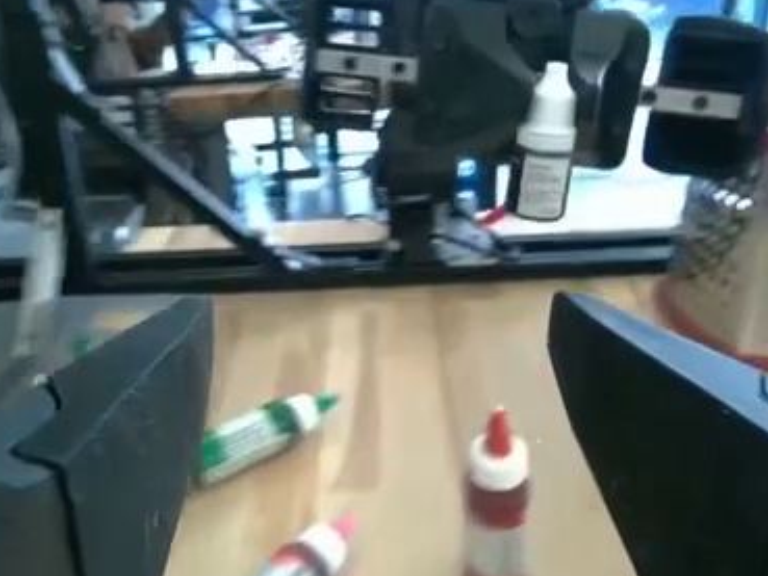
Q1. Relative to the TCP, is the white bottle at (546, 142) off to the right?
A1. Yes.

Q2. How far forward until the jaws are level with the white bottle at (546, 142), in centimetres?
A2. 9.9 cm.

